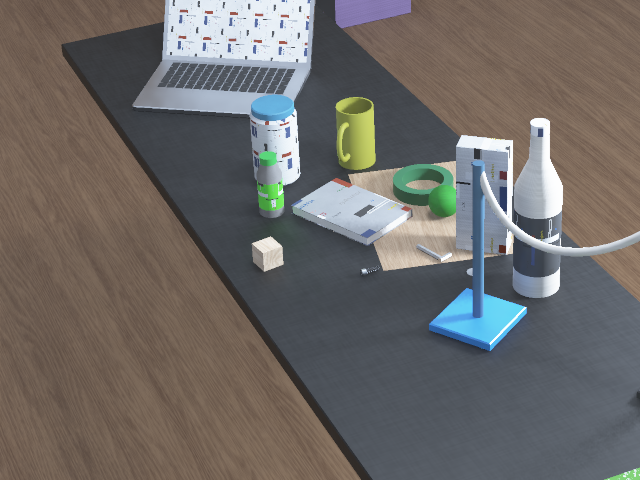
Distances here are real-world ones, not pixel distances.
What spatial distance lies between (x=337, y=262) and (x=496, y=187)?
0.298 meters

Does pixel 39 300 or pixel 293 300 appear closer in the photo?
pixel 293 300

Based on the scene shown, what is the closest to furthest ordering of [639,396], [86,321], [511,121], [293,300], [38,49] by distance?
[639,396] < [293,300] < [86,321] < [511,121] < [38,49]

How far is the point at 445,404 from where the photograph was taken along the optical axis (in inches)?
94.99

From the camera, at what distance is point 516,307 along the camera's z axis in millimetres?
2589

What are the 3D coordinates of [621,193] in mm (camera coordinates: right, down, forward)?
(822, -127, 4443)

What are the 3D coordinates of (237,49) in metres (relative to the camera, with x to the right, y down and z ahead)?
(-0.172, -0.396, 3.388)

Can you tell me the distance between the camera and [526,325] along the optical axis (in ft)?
8.439

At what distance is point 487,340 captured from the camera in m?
2.518

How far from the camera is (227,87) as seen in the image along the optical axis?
329.7 centimetres

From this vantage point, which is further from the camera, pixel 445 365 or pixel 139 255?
pixel 139 255

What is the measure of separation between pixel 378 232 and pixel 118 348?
1312 millimetres

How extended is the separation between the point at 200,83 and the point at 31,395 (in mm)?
940

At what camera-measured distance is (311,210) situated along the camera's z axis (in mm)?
2867

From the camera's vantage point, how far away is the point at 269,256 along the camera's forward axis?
2730 mm

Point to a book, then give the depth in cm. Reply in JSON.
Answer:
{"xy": [352, 211], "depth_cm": 285.7}

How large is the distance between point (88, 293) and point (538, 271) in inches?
71.34

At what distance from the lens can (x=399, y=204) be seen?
287.0 cm
